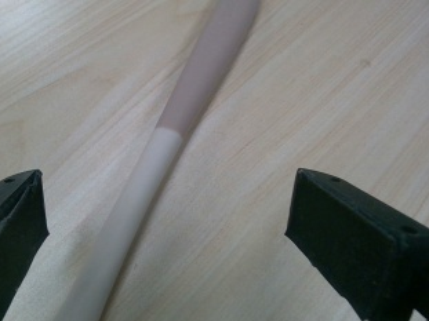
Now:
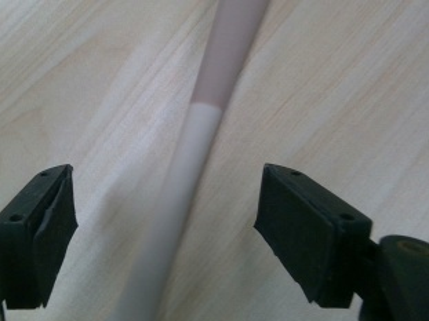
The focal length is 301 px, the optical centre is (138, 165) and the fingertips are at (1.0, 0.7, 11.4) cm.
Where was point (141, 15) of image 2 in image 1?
[128, 57]
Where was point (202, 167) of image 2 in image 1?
[159, 186]
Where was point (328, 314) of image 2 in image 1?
out of view
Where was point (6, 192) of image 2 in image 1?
out of view
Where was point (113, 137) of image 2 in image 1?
[87, 155]
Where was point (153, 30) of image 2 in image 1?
[137, 70]
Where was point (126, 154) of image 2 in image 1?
[96, 172]
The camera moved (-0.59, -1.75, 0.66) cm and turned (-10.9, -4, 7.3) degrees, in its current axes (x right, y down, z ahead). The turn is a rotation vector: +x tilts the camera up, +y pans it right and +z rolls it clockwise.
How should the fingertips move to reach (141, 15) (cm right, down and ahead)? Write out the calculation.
Same point in image 1: (128, 57)
Lens distortion: small
Corrected for the turn = (128, 57) rotated by (10.9, 4, -7.3) degrees = (130, -12)
Disparity in y = -12 - 15 = -27 px
Pixels from centre = -12 - 165 = -177 px
Depth = (focal length × move down - pixels from centre × move ahead) / disparity = (301 × (-1.75) - (-177) × 0.66) / (-27) = (-526.75 - (-116.82)) / (-27) = -409.93 / (-27) = 15.2 cm
Right of the camera = (x - centre x) × depth / focal length = (141 - 138) × 15.2 / 301 = 0.2 cm
Down from the camera = (y - centre y) × depth / focal length = (15 - 165) × 15.2 / 301 = -7.6 cm
Offset = (right, down, depth) - fingertips = (0.2, -7.6, 15.2) - (1.0, 0.7, 11.4) = (-0.8, -8.3, 3.8) cm
Between the fingers? no
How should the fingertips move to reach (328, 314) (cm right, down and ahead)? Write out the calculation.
Same point in image 1: out of view, so can't triangulate
Estimated depth ≈ 12.0 cm
Right of the camera = (x - centre x) × depth / focal length = (328 - 138) × 12.0 / 301 = 7.6 cm
Down from the camera = (y - centre y) × depth / focal length = (314 - 165) × 12.0 / 301 = 5.9 cm
Offset = (right, down, depth) - fingertips = (7.6, 5.9, 12.0) - (1.0, 0.7, 11.4) = (6.6, 5.2, 0.6) cm
Between the fingers? no
